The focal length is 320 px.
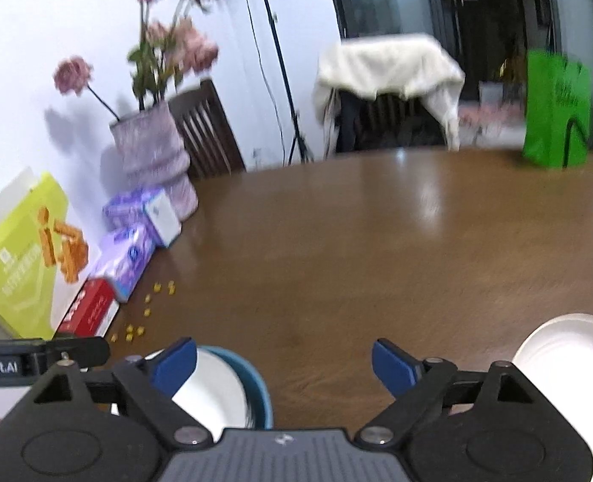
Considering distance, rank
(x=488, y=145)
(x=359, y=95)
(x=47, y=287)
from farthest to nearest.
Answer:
1. (x=488, y=145)
2. (x=359, y=95)
3. (x=47, y=287)

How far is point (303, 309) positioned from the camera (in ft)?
1.311

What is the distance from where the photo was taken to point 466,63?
3.007m

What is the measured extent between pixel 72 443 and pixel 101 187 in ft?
2.163

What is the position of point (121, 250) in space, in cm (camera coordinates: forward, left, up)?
(47.8, 29.6, -1.1)

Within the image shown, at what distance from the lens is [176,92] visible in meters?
0.895

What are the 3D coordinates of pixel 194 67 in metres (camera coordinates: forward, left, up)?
(0.428, 0.156, 0.278)

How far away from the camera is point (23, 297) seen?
300 millimetres

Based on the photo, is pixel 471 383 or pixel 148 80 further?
pixel 148 80

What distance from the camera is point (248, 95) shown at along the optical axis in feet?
5.483

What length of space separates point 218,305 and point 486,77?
4.268m

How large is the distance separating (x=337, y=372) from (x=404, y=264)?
190mm

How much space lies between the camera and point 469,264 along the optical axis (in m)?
0.404

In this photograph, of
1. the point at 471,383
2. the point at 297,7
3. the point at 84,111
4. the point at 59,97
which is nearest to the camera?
the point at 471,383

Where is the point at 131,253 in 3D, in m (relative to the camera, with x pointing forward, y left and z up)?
(0.491, 0.282, -0.017)

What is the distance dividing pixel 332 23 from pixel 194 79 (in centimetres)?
109.0

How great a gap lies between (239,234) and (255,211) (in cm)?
7.6

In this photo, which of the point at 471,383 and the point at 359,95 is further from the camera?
the point at 359,95

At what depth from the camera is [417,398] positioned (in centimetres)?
6.8

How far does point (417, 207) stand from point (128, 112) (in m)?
0.689

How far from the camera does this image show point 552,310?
308mm

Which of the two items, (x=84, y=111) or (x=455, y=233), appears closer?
(x=455, y=233)

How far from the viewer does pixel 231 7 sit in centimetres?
138.3
